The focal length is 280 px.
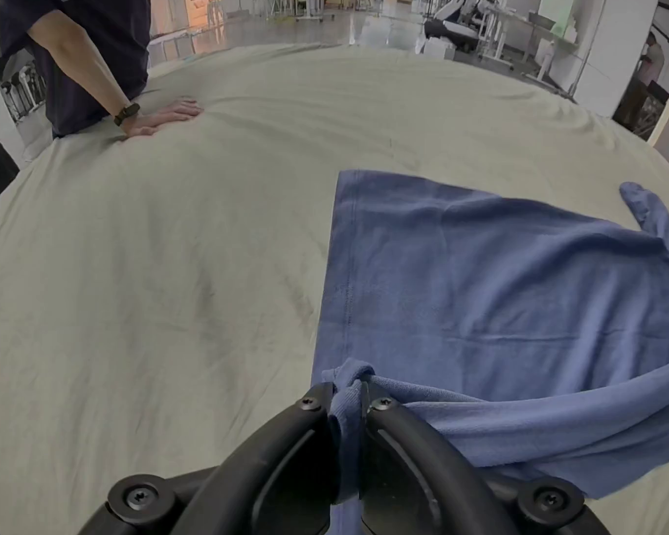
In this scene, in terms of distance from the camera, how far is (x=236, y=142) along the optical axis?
0.310 m

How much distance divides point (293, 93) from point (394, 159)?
0.246 m

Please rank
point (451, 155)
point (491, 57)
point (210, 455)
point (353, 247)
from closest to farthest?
1. point (210, 455)
2. point (353, 247)
3. point (451, 155)
4. point (491, 57)

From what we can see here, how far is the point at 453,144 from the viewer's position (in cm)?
31.2

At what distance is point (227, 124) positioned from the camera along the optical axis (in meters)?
0.340

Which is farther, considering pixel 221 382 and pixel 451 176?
pixel 451 176

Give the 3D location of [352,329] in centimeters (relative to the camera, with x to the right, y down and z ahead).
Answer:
(1.2, 4.0, 17.6)

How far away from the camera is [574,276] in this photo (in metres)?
0.198

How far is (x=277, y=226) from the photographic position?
22.8 centimetres

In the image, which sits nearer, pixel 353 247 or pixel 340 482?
pixel 340 482

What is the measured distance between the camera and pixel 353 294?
190 mm

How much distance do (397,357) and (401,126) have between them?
0.980 feet

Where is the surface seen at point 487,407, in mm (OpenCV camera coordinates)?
(78, 72, 117)

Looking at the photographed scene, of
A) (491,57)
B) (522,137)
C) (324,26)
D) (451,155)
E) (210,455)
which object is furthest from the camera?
(324,26)

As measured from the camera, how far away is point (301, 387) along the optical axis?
0.156 metres

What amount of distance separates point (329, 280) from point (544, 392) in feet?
0.577

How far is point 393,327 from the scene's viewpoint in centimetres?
17.7

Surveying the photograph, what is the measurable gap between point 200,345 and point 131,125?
465mm

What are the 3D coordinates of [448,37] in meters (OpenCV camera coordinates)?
(1.368, -2.821, 2.447)

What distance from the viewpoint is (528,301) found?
18.7 centimetres

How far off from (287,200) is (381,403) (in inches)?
7.90

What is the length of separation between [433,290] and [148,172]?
0.344m
